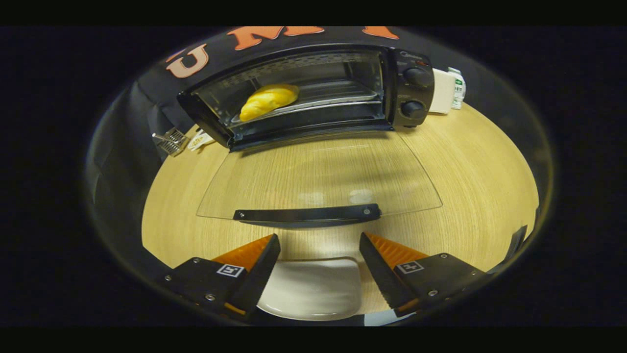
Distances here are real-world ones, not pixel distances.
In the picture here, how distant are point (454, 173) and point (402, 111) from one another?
0.143m

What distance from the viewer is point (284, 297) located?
0.139 meters

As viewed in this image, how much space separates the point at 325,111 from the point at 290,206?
0.178m

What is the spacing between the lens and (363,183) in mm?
214

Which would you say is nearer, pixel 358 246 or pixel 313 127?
pixel 358 246

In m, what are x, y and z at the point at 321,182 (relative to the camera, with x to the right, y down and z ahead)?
(0.005, -0.001, 0.228)

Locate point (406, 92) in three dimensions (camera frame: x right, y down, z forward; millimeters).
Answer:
(129, -151, 171)

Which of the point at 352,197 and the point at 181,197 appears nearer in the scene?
the point at 352,197

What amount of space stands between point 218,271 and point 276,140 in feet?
0.820

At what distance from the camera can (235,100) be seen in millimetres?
272

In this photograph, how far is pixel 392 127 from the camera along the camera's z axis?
0.751 feet

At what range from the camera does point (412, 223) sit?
0.546ft

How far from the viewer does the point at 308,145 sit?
280 millimetres

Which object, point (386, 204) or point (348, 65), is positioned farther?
point (348, 65)

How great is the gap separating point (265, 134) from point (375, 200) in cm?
22.9

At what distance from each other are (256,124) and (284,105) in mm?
68

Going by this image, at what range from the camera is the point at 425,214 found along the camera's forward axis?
0.167 metres

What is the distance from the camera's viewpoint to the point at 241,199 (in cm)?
24.0

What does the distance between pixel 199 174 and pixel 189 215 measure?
12.4 centimetres

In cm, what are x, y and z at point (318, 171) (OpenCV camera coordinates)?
(0.1, -2.0, 24.1)

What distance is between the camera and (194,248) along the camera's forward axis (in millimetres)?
199
